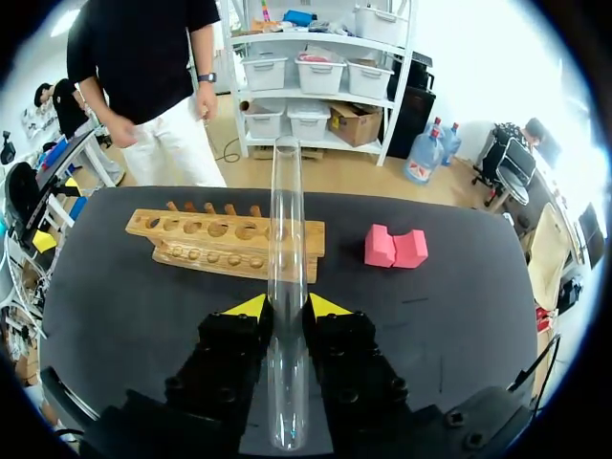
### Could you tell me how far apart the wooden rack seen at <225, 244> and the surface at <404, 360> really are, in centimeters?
25.3

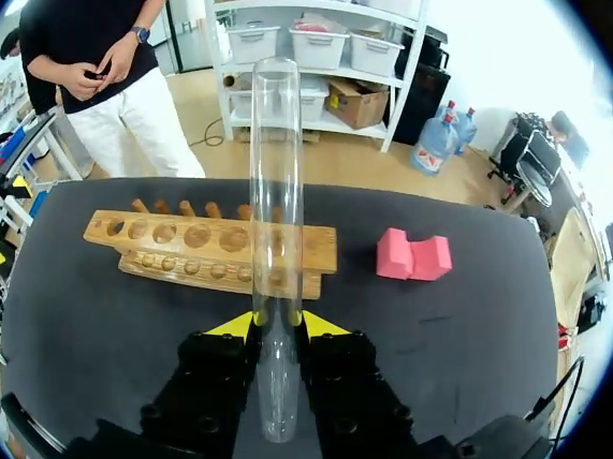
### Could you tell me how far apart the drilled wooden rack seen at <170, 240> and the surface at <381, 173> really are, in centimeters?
148.5

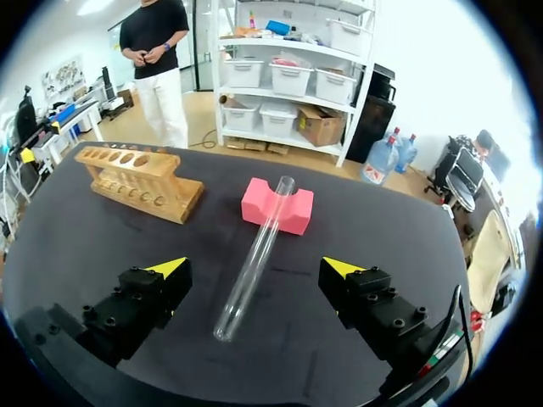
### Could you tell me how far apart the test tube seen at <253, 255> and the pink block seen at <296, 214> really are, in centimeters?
6.6

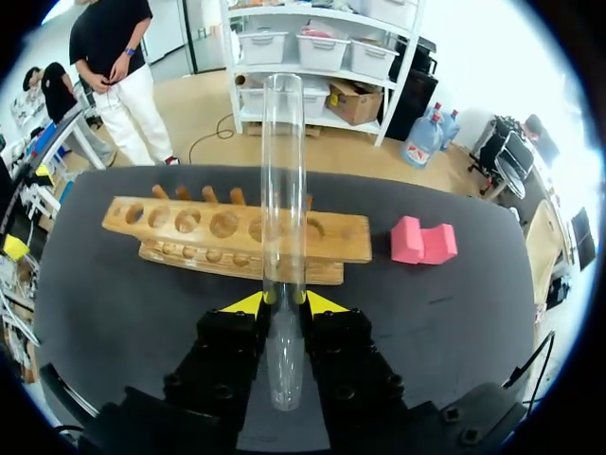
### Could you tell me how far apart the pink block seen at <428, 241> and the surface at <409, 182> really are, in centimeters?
135.7

